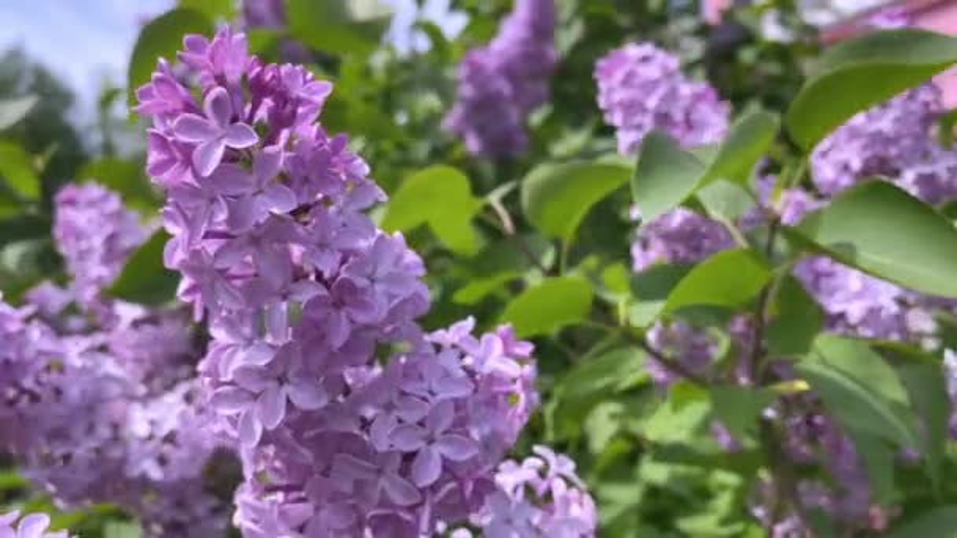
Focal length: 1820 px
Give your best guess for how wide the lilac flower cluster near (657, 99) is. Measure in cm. About 6.5 centimetres.
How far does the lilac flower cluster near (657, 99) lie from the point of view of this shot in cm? About 81.6 centimetres.
